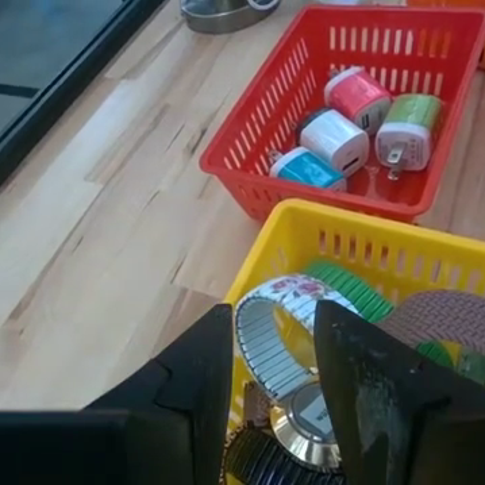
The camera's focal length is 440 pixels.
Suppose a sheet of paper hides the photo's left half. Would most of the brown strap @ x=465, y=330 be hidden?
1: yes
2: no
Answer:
2
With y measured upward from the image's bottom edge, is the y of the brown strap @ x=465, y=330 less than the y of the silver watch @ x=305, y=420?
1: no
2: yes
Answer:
1
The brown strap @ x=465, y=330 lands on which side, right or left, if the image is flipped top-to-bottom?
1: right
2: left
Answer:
1
